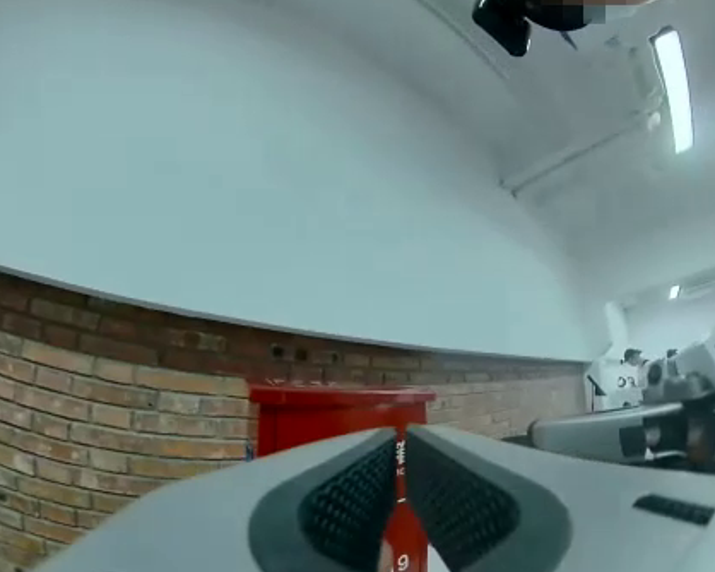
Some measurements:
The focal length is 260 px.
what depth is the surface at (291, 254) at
approximately 75.3 cm
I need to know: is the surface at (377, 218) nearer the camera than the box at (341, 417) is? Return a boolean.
false
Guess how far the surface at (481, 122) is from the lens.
approximately 168.0 cm
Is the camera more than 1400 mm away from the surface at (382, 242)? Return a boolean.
false
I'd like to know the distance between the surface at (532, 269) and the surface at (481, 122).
approximately 121.1 cm
